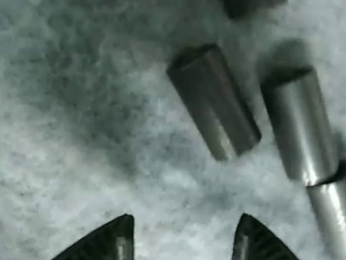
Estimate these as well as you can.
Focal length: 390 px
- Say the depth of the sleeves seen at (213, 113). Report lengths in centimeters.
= 12.6
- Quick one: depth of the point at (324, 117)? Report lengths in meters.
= 0.128
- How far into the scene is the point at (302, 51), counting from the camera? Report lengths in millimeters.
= 134
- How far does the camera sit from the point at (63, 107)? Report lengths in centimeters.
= 13.0
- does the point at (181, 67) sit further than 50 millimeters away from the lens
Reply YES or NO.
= YES
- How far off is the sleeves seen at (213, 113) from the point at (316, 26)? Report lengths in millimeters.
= 44
